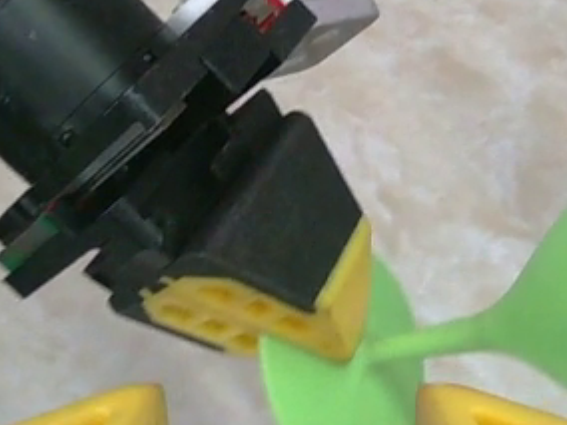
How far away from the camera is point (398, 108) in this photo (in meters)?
0.548

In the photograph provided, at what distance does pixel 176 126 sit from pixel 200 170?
0.044 ft

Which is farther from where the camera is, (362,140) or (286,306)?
(362,140)

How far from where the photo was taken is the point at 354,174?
0.506m

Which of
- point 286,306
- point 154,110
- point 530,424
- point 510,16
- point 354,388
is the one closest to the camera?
point 530,424

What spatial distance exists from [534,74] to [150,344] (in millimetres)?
354

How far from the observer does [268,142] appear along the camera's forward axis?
213mm

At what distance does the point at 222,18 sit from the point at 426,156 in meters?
0.358

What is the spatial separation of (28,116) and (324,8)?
3.87 inches

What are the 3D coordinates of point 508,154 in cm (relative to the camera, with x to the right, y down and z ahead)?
(15.2, -4.0, 53.0)

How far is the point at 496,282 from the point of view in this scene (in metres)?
0.465

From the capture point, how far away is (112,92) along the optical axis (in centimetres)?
18.6

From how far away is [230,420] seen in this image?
39.8 cm

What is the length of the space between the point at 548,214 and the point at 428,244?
0.283 feet

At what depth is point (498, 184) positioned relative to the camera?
0.513 meters

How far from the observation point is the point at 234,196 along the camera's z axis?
0.199 metres

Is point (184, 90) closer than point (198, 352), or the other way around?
point (184, 90)

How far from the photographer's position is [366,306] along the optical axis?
0.227 metres

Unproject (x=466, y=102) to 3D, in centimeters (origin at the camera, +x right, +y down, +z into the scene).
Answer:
(13.1, -7.9, 56.0)

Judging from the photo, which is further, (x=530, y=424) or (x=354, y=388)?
(x=354, y=388)

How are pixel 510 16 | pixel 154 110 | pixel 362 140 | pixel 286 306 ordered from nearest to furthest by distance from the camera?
pixel 154 110
pixel 286 306
pixel 362 140
pixel 510 16

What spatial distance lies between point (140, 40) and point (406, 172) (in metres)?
0.338

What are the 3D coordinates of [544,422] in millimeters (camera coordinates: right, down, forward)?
(26, 21, 81)
